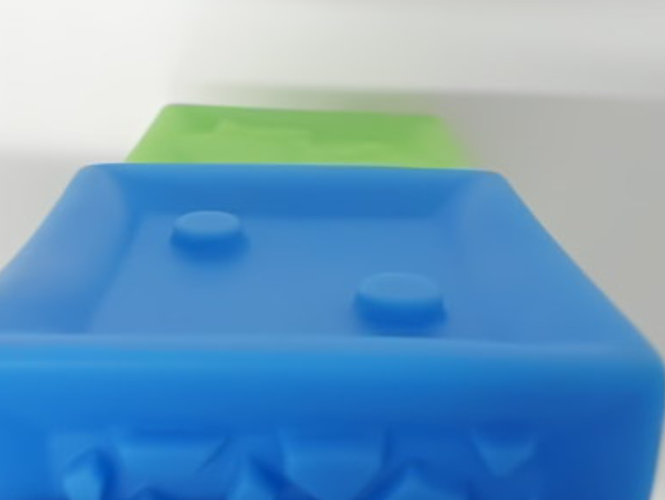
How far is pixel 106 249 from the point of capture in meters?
0.09

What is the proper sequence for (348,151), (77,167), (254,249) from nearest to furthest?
1. (254,249)
2. (348,151)
3. (77,167)

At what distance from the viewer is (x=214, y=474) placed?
0.233 feet

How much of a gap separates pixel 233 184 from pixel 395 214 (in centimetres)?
1.9

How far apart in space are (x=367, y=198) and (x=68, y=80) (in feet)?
0.28

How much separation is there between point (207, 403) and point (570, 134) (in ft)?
0.40

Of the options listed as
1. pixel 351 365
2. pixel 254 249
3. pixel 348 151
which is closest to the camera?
pixel 351 365

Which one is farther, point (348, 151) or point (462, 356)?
point (348, 151)

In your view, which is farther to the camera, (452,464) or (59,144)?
(59,144)

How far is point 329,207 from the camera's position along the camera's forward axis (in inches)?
4.01

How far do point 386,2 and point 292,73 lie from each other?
2.2cm

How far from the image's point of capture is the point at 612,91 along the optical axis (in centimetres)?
16.9

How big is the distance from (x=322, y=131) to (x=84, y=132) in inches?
1.87

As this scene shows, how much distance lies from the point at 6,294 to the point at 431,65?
0.358 ft

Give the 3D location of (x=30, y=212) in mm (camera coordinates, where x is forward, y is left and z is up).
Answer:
(174, 60, 7)

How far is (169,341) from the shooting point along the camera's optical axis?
0.227 ft

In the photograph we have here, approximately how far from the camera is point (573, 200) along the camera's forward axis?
0.18 m

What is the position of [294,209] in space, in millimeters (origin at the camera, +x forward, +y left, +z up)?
(101, 4, 5)

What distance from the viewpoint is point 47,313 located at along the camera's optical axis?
0.07 m

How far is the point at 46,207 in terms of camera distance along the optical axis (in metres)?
0.17

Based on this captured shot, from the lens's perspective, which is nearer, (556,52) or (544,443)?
(544,443)

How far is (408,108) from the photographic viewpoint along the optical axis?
16.9 centimetres

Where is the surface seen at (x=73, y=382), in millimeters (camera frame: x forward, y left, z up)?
(67, 20, -10)
